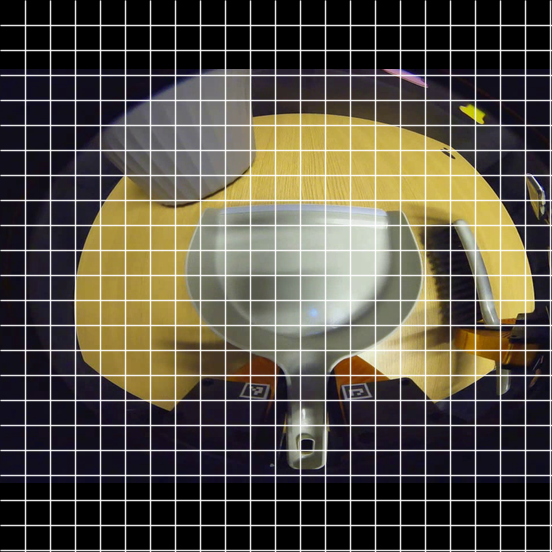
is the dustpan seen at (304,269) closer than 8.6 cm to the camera no
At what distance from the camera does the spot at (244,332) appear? The depth is 12.9 cm.
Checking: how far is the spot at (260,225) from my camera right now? It's 16.0 cm away.
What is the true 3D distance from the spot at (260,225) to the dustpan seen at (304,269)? They're about 6.0 cm apart.
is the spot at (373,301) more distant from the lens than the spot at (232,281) no
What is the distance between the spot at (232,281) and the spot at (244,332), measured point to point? roughly 5.2 cm
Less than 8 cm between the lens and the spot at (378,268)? no
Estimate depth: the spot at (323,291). 14.5 cm from the camera.
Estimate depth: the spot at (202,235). I'd estimate 15.1 cm.
